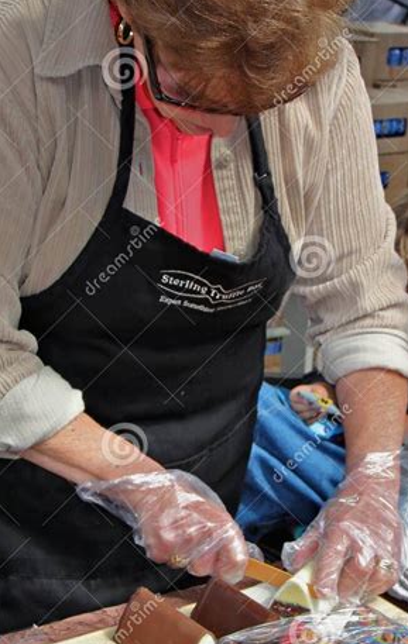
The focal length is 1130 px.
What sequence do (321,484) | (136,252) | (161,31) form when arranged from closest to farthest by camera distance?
1. (161,31)
2. (136,252)
3. (321,484)

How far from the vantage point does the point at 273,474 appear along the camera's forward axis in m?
2.35

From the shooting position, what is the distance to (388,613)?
1.60 meters

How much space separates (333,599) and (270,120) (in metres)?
0.69

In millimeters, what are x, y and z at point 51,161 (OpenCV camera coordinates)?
(-199, -210, 1484)

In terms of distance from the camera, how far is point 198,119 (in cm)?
148

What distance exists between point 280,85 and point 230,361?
0.56 metres

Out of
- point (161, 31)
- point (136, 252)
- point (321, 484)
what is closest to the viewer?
point (161, 31)

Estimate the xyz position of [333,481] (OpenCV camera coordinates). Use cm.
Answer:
(27, 34, 236)

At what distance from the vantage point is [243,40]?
1.25 meters

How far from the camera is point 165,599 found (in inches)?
63.3

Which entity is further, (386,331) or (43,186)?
(386,331)

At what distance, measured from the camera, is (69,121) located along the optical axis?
4.84 feet

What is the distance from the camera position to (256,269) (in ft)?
5.36

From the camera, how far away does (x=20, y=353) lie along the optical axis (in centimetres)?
150

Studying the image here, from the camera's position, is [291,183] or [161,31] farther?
[291,183]

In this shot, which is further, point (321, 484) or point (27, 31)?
point (321, 484)

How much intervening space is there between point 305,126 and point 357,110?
116 mm

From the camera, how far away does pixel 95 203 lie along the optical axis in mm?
1515

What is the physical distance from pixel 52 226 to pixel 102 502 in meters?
0.38

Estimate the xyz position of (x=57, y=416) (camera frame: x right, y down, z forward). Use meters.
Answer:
(-0.19, 0.12, 1.48)

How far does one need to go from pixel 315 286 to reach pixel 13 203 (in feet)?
1.77

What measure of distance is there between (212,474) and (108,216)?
1.59 ft
